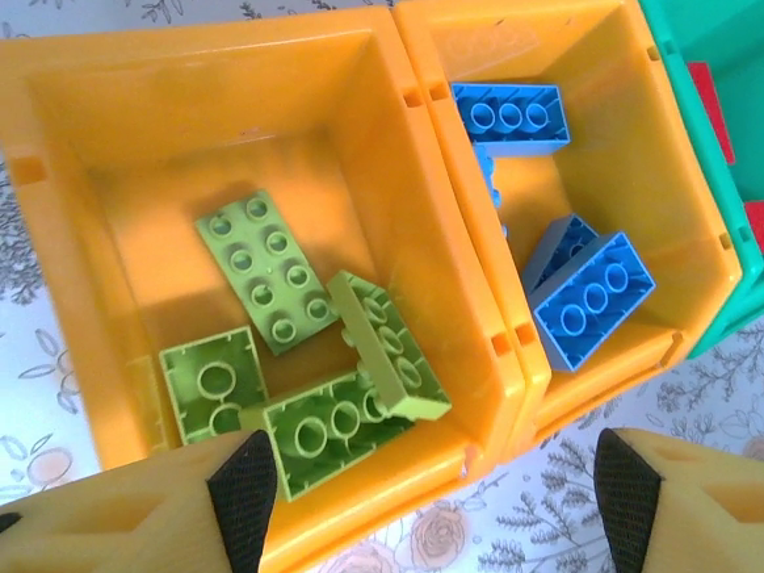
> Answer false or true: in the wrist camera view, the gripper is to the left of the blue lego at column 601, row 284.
true
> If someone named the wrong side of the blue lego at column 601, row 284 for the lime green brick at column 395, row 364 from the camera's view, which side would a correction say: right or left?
left
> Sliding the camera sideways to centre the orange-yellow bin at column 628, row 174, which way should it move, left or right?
right
